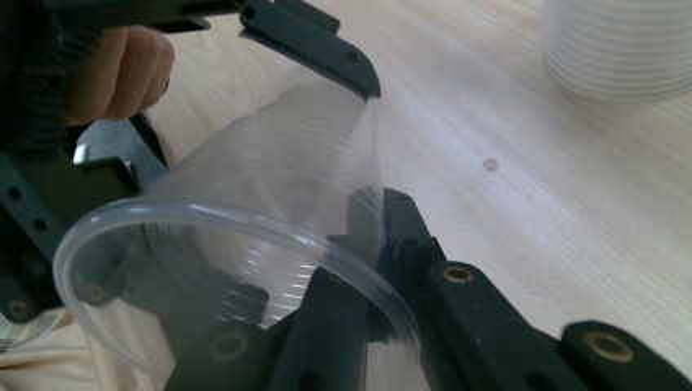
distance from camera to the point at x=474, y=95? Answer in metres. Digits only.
0.175
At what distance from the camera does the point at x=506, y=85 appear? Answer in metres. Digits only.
0.170
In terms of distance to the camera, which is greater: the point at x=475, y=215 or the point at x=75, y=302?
point at x=475, y=215
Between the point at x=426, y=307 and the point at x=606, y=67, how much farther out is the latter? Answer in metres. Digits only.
0.061
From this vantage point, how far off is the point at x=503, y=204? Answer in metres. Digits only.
0.151
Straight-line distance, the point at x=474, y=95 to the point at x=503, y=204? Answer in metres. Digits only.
0.059
